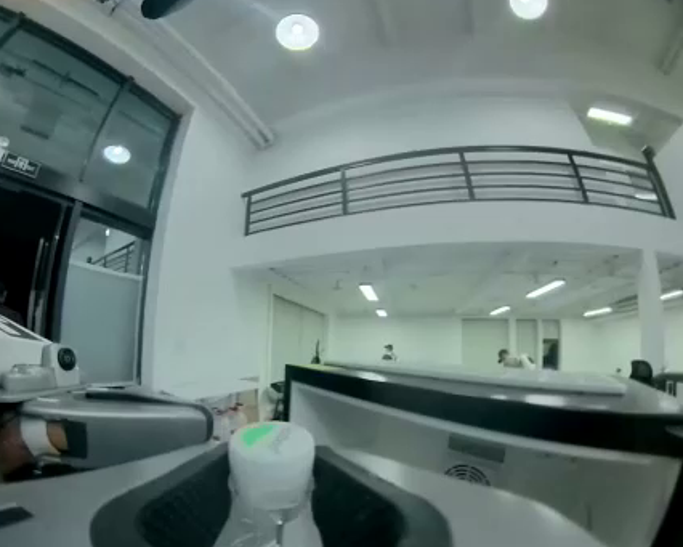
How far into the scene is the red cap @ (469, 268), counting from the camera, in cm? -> no red cap visible
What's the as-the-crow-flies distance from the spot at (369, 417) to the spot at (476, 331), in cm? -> 748
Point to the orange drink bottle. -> not in this picture
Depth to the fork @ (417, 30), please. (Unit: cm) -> fork not visible
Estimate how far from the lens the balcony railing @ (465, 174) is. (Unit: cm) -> 297
